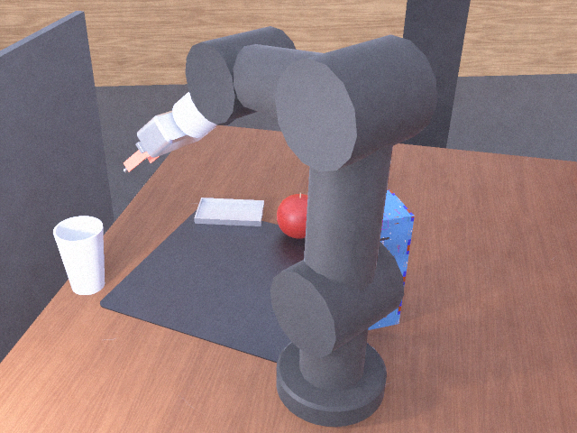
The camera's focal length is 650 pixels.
> Now determine: the cup at pixel (82, 253) or the tray at pixel (230, 212), which is farther from the camera?
A) the cup B) the tray
B
> the camera and the point at (400, 164) less than 100 inches apart?
A) No B) Yes
B
> The point at (522, 272) is how far from the camera?
A) 188.6 inches B) 89.9 inches C) 42.9 inches D) 395.3 inches
C
> What's the distance from my viewpoint to the point at (214, 161)?
A) 111.6 inches B) 55.6 inches
B
> I'd like the distance from the camera to the point at (257, 414).
A) 32.3 inches B) 50.0 inches
A
> Is the point at (203, 221) more remote from the camera than the point at (259, 325)?
A) Yes B) No
A
> The point at (273, 190) is less than 100 inches from camera, true?
A) Yes B) No
A
> Next, the distance between the cup at pixel (82, 253) and the tray at pixel (230, 212).
A) 61.0 inches B) 13.1 inches C) 21.9 inches D) 36.5 inches
B
